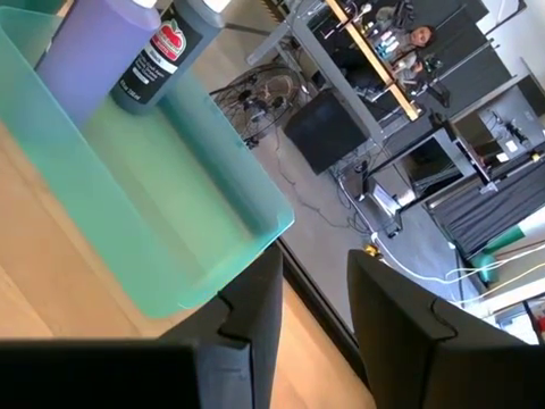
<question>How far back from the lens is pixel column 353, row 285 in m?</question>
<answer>0.1m</answer>
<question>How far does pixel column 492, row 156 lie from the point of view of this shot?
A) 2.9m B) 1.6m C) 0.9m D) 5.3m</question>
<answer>A)</answer>
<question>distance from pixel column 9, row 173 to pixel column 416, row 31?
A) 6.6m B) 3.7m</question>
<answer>B)</answer>
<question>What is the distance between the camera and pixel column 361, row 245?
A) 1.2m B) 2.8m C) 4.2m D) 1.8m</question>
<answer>B)</answer>
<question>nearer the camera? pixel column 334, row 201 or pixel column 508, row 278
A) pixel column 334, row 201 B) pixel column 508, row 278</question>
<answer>A)</answer>
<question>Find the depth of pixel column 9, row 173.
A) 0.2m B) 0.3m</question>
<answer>B)</answer>
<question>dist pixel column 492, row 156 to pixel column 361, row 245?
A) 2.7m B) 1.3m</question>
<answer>B)</answer>
